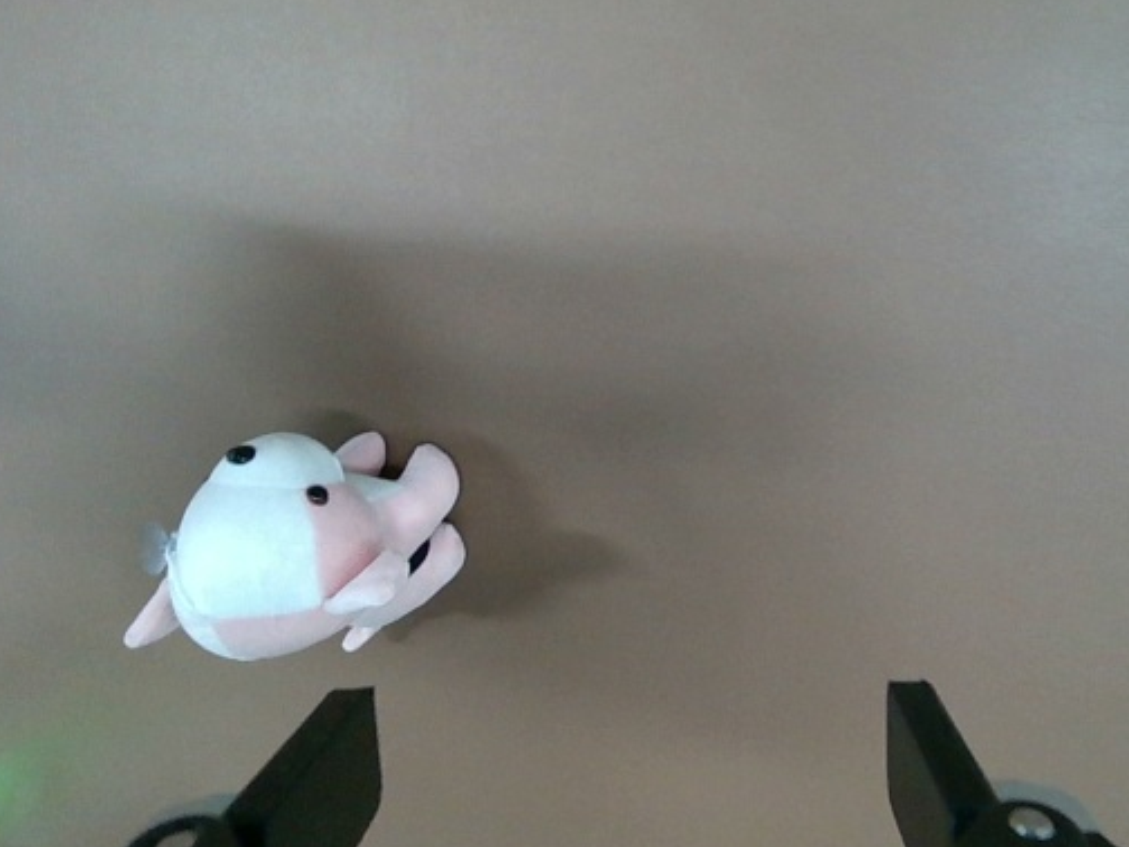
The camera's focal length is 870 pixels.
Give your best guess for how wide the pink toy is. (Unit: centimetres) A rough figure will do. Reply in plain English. About 11 cm, judging by the image.
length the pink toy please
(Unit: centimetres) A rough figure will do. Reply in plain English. Probably 17 cm.
